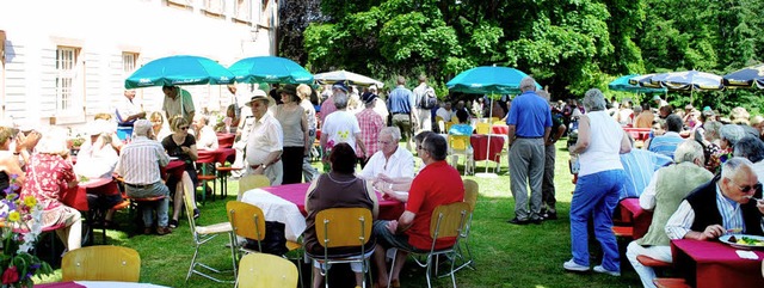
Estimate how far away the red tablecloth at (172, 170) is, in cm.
1004.7
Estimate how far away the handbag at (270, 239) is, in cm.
697.7
